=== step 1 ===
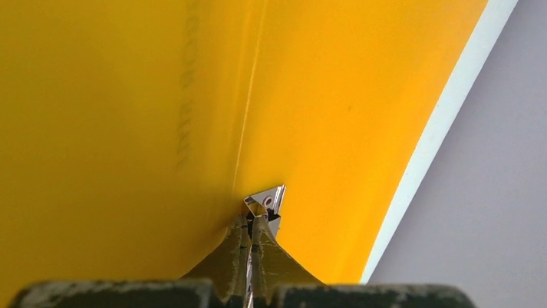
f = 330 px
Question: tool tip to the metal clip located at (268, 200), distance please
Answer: approximately 18 millimeters

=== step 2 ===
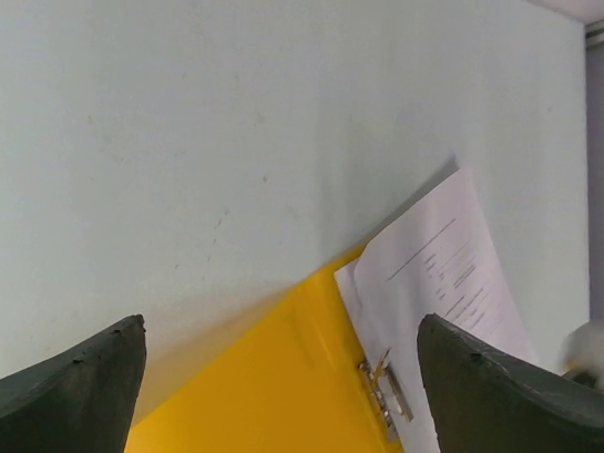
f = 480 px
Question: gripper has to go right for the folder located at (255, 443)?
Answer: no

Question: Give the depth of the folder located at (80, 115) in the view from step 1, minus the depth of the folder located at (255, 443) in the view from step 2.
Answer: -324 millimeters

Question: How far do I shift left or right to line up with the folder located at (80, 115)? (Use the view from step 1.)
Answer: 41 millimeters left

